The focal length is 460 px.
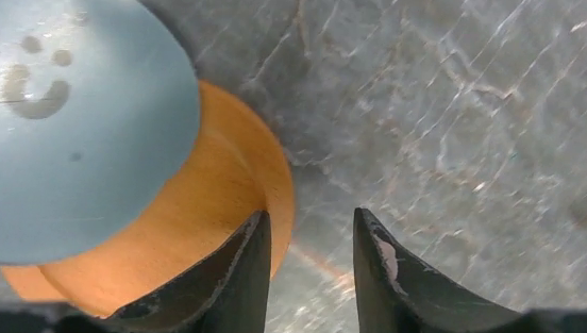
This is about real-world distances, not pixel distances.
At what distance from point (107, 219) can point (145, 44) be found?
0.053 meters

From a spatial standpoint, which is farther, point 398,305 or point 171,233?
point 171,233

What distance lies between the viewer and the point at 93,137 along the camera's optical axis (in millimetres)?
131

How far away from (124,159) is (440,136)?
109mm

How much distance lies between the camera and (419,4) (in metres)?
0.151

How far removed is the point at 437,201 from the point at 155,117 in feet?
0.354

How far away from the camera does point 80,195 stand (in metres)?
0.135

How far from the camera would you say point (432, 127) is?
166mm

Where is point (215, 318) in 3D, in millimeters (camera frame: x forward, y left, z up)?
(72, 12, -24)

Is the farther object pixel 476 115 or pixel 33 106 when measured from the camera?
pixel 476 115

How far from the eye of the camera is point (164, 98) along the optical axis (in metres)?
0.134

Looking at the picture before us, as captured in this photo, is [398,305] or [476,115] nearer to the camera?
[398,305]

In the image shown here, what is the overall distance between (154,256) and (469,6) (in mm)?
135

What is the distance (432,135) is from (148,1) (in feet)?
0.344

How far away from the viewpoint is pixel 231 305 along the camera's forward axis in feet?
0.266

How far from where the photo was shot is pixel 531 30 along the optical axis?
165mm

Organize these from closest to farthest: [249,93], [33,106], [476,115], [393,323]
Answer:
1. [393,323]
2. [33,106]
3. [249,93]
4. [476,115]

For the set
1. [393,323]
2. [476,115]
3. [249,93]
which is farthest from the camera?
[476,115]

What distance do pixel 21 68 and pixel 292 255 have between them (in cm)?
10.2

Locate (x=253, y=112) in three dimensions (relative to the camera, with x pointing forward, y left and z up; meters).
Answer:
(0.147, 0.012, 0.017)

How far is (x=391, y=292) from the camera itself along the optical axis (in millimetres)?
83

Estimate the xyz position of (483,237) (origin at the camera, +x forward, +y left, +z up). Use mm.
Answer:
(188, -79, -30)

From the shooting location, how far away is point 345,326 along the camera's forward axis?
0.183 m
